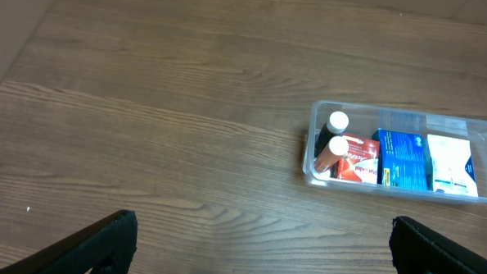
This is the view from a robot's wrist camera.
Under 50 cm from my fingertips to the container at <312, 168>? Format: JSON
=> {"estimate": true}
